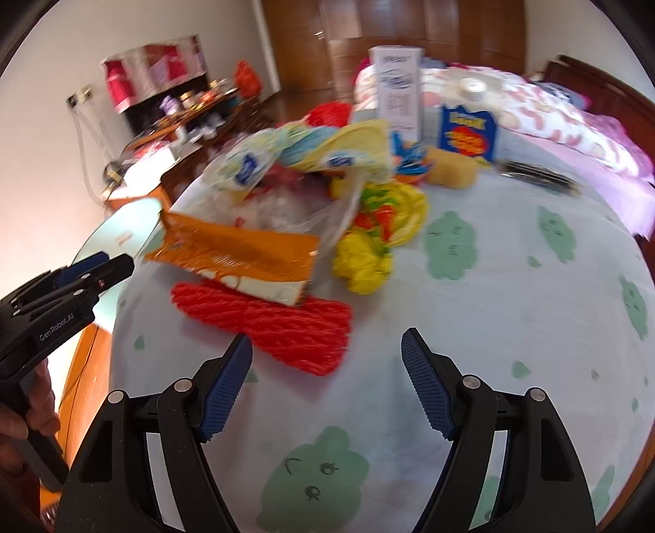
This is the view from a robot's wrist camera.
what is distance between the surface at [487, 226] and the yellow bag at pixel [377, 242]
Reply in plain English.
The real-world distance between the surface at [487, 226] and the yellow bag at pixel [377, 242] is approximately 110 mm.
Estimate the camera's range to the orange snack wrapper at pixel [242, 254]. Reply in plain English.
The range from the camera to the orange snack wrapper at pixel [242, 254] is 158 mm.
Need depth of the yellow sponge at pixel [450, 168] from the camera. Reply in plain English.
The yellow sponge at pixel [450, 168] has a depth from the camera of 202 mm.
Report the depth value at the yellow bag at pixel [377, 242]. Reply in plain English.
The estimated depth of the yellow bag at pixel [377, 242] from the camera is 151 mm.
What is the distance between the camera and the surface at [254, 466]? Reply in plain English.
As far as I can tell, the surface at [254, 466] is 95 mm from the camera.
Depth of the surface at [275, 141] from the viewer? Reply in plain English.
The surface at [275, 141] is at a depth of 160 mm.
Is it the case that the surface at [295, 439] is closer to the camera than the surface at [273, 146]? True or false?
True.
